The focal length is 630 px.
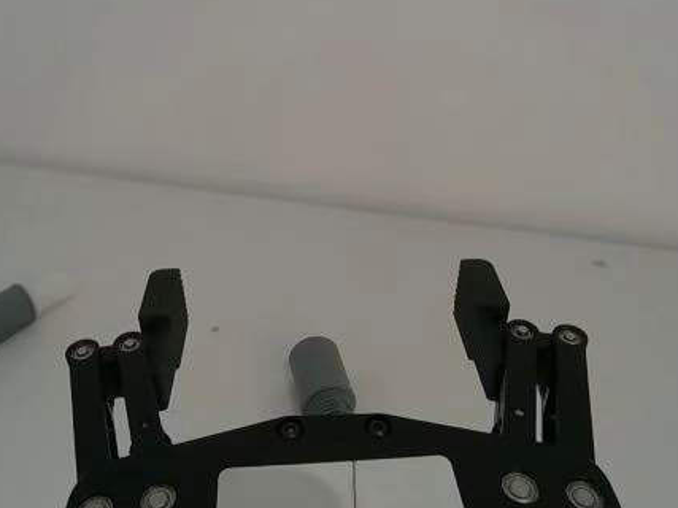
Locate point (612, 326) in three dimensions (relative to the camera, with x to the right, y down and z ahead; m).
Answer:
(0.168, 0.044, 0.399)

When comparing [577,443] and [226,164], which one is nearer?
[577,443]

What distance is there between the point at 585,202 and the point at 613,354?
0.440ft

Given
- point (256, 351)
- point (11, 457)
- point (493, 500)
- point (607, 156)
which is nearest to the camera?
point (493, 500)

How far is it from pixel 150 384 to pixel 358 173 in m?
0.354

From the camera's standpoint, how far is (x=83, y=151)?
19.37 inches

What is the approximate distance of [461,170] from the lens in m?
0.464

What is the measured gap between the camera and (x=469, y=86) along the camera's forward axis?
1.394ft

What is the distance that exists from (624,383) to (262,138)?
28.9 centimetres

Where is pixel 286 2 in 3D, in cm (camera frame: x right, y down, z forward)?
(-3.5, -16.7, 40.2)

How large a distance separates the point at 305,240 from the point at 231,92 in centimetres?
12.2

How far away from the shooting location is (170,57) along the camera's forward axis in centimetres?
43.5

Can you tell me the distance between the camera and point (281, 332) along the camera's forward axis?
0.369 meters

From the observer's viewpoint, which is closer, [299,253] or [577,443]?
[577,443]

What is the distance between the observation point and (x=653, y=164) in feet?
1.461

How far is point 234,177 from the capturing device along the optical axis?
1.613 feet

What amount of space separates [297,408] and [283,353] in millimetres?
39

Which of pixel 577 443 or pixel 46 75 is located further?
pixel 46 75

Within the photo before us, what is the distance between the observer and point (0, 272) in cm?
38.8

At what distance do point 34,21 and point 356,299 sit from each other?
30.6 cm

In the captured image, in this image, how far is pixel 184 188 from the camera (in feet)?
1.589

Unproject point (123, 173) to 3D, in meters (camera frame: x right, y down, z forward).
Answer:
(-0.178, -0.066, 0.501)

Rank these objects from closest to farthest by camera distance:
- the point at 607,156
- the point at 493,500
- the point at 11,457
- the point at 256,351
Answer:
the point at 493,500
the point at 11,457
the point at 256,351
the point at 607,156
